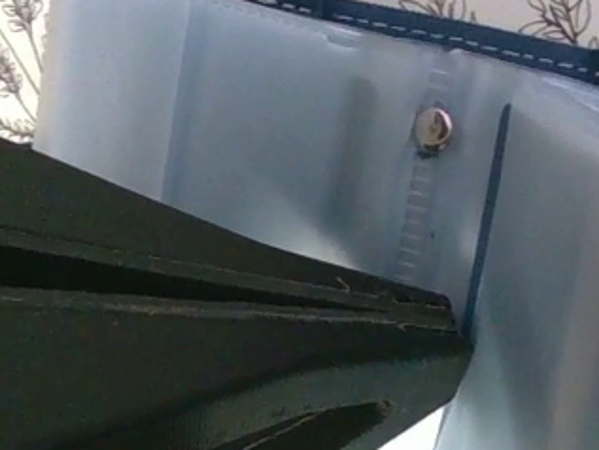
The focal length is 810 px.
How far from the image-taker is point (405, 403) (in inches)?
4.73

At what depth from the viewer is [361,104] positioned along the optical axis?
0.416 ft

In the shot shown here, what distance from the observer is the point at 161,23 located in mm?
133

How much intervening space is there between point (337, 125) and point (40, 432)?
0.069 m

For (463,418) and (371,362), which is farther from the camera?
(463,418)

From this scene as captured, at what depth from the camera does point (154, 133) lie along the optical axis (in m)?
0.138

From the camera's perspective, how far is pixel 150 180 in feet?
0.460

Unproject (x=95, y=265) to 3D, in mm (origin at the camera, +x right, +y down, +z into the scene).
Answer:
(-23, 5, 96)

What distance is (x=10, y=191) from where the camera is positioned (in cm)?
9.7

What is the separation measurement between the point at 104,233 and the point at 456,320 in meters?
0.056

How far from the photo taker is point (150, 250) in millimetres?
101

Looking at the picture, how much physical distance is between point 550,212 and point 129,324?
0.057 metres

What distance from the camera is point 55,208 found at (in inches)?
3.88

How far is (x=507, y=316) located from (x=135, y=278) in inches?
2.12

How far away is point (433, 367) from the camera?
11.8 cm

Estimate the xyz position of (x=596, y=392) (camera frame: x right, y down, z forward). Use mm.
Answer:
(39, 22, 100)

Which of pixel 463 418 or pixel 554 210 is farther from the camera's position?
pixel 463 418

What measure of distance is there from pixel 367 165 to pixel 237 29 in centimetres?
2.9

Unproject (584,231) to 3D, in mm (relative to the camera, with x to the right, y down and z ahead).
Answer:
(37, 1, 102)
